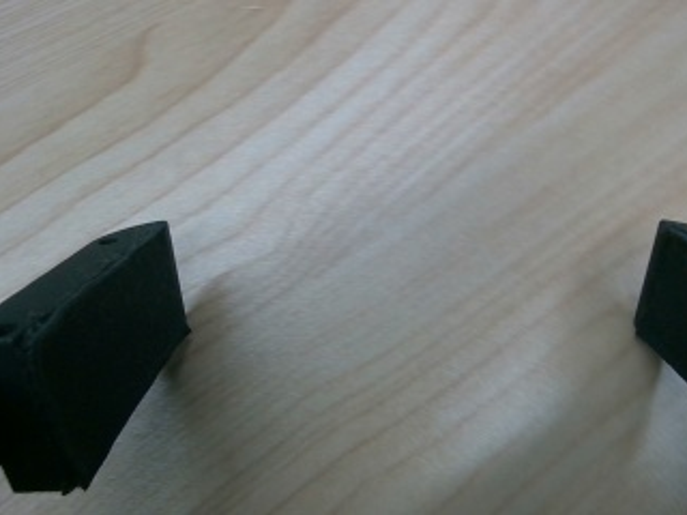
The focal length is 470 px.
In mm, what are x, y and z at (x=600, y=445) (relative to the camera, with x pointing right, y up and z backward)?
(64, -47, -111)

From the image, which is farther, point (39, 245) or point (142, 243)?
point (39, 245)

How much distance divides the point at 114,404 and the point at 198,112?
9.2 centimetres

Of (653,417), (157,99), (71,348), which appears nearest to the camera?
(71,348)

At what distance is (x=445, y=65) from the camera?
0.14m

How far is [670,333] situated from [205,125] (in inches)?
4.97

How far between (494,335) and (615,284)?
37 millimetres

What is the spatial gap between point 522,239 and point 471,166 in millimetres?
26

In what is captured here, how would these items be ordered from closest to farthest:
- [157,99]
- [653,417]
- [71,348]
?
[71,348] < [653,417] < [157,99]

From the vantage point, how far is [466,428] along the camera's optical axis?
11.3 centimetres

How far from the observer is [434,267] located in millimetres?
124

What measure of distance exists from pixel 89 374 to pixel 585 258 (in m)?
0.12

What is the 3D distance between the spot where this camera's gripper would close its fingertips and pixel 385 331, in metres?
0.02

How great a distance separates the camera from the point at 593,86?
14.0 cm

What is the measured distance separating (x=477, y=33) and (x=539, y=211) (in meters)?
0.07

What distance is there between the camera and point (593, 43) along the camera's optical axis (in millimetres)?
145

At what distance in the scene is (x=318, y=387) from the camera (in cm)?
11.7

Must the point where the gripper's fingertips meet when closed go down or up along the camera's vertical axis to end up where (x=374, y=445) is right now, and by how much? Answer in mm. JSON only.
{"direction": "down", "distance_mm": 39}

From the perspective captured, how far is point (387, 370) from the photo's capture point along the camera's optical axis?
0.12 m

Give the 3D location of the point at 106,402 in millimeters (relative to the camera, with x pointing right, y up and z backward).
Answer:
(-35, -22, -72)

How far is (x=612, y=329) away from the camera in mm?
117

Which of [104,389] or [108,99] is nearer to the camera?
[104,389]

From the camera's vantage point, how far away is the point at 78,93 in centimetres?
14.4

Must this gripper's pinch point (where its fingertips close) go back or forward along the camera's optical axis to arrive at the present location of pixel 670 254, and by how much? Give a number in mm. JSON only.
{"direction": "back", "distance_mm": 30}

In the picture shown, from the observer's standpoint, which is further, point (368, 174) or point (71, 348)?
point (368, 174)

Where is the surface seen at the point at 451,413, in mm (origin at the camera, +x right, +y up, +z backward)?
(27, -39, -114)

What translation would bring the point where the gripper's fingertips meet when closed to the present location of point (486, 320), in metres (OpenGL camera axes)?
(0.018, -0.010, -0.008)
